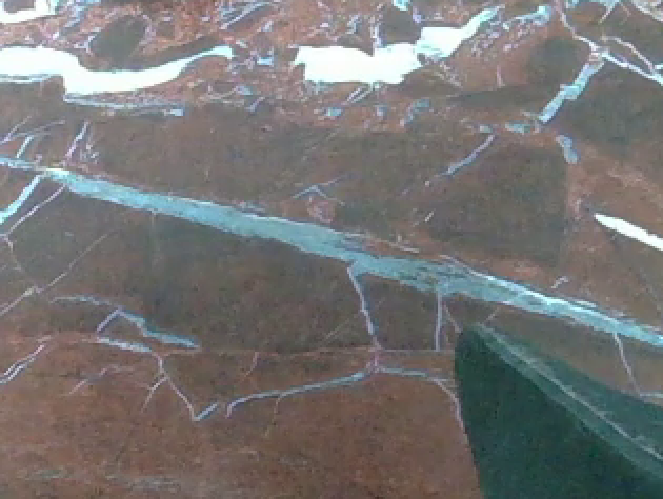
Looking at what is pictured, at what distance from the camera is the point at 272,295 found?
19.7 cm

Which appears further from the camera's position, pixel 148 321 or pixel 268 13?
pixel 268 13

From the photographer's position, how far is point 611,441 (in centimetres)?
9.2

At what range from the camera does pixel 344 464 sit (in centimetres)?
18.3

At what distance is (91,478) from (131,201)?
2.69 inches

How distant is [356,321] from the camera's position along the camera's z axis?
0.196 m

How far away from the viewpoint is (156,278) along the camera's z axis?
0.196 m

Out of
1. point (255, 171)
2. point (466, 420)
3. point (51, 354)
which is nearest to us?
point (466, 420)

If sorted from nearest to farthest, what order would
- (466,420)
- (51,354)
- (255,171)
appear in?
(466,420) → (51,354) → (255,171)

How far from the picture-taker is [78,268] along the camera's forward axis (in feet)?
0.644

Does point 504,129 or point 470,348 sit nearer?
point 470,348

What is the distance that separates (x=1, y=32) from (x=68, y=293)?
3.24 inches

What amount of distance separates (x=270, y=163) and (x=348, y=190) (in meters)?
0.021

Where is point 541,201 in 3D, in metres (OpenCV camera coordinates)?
(0.050, -0.012, 0.210)

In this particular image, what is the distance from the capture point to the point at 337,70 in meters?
0.222

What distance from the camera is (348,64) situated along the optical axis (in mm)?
222

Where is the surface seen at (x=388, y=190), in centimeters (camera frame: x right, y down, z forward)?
(1.3, -1.5, 20.9)

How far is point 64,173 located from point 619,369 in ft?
0.462

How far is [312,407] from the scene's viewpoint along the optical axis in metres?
0.187

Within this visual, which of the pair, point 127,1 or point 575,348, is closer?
point 575,348

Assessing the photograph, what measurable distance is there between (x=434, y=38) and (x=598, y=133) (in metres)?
0.049

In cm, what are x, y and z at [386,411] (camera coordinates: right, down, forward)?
(1.2, 3.6, 18.8)
